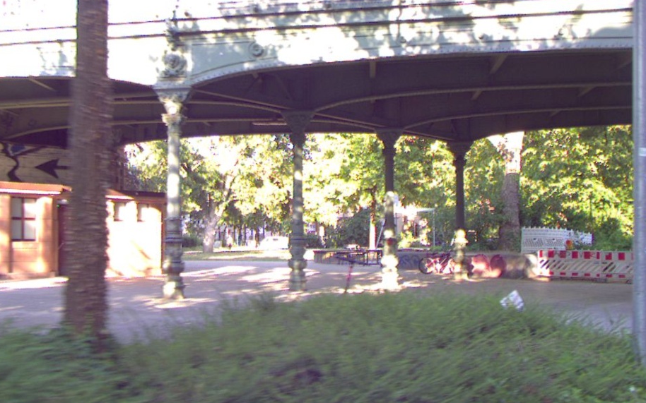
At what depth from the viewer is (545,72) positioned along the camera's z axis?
757 inches

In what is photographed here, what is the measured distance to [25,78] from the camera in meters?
19.6

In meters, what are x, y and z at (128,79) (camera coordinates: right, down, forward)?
(-4.52, -2.74, 15.98)

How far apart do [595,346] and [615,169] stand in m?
36.6

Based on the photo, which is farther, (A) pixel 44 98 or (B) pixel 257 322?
(A) pixel 44 98

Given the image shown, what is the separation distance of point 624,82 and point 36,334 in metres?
20.5

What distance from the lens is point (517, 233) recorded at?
32049 mm

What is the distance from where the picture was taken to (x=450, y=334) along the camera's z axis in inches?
242

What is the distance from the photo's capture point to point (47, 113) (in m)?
23.1

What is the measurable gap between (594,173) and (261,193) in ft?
89.2

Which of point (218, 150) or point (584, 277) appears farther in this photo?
point (218, 150)

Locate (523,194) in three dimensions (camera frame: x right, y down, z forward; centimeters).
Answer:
(932, -29, 3476)

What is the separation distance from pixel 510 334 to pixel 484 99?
16597 millimetres

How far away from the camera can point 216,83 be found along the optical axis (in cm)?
1682

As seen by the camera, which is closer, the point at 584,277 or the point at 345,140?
the point at 584,277

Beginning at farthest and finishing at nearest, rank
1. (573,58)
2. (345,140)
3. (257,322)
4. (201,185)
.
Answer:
(201,185), (345,140), (573,58), (257,322)

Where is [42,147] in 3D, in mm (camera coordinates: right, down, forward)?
(-10000, -1859, 24026)

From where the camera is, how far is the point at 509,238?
3145cm

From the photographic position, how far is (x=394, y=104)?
2233cm

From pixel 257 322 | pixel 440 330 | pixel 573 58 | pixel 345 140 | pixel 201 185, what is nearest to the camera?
pixel 440 330

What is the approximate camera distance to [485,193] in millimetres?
31881

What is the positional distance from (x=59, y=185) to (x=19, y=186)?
128cm

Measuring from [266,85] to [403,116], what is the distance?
199 inches
